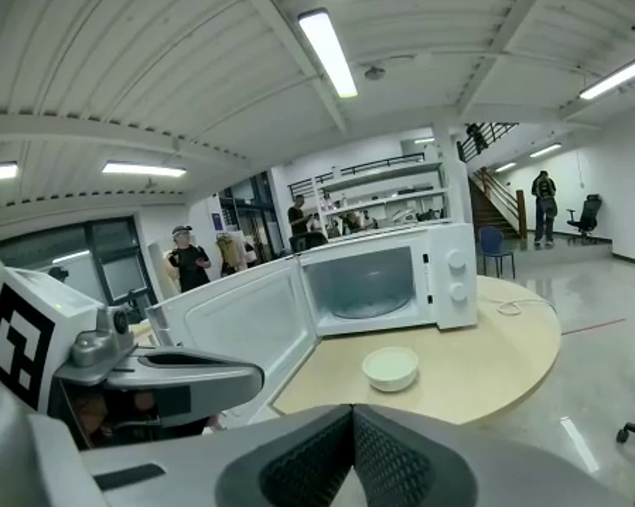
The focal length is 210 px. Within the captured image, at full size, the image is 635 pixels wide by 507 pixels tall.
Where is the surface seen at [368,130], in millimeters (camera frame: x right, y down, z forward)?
(778, -2084, 3411)

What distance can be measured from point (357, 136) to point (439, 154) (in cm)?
136.6

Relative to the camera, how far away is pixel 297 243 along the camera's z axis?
5.504 feet

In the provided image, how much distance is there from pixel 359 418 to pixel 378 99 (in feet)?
12.019

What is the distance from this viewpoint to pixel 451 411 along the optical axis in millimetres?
220

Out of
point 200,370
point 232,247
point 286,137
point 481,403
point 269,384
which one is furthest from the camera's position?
point 232,247

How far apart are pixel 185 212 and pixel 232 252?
1394 mm

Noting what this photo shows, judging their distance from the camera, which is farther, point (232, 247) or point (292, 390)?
point (232, 247)

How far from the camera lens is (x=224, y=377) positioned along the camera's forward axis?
0.125m

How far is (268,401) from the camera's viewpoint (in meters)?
0.361

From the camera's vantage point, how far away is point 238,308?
0.379 m

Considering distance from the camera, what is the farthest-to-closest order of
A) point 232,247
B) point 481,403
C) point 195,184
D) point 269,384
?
point 232,247 → point 195,184 → point 269,384 → point 481,403

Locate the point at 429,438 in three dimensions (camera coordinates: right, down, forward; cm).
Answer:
(3.8, 6.5, 5.1)

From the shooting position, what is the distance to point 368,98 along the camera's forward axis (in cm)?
275.8

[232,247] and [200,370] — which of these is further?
[232,247]

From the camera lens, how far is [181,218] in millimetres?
4570

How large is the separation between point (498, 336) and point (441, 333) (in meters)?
0.136

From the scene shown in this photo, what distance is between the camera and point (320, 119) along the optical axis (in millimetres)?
3230

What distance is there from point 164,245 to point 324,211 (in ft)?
10.102

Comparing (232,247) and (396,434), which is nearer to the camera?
(396,434)

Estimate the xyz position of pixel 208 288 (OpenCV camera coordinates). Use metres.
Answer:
(-0.174, 0.051, 0.331)

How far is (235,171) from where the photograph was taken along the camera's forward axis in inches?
167.65

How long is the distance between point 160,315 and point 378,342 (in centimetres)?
46.2
